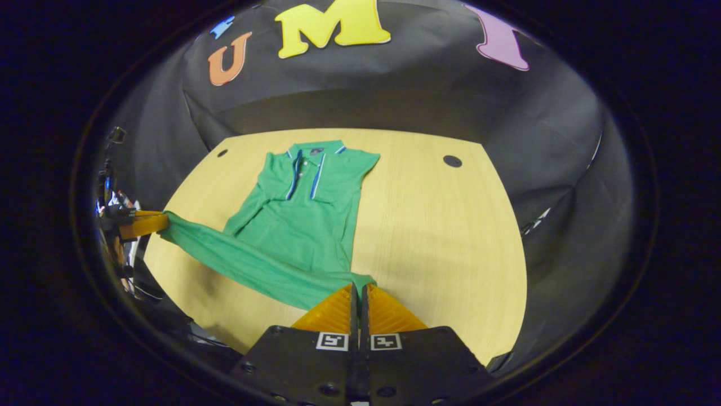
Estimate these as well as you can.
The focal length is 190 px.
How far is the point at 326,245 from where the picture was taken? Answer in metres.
0.291m
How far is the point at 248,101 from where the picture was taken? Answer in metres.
0.461m
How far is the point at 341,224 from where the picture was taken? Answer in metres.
0.313m
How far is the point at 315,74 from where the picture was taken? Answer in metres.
0.362m
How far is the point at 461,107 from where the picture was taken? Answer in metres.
0.369m
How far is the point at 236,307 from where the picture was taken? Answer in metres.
0.210m
